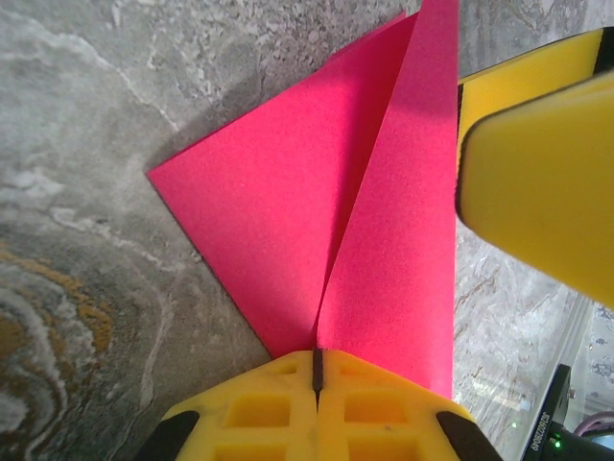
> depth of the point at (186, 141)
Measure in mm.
66 mm.
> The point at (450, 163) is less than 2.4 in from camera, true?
No.
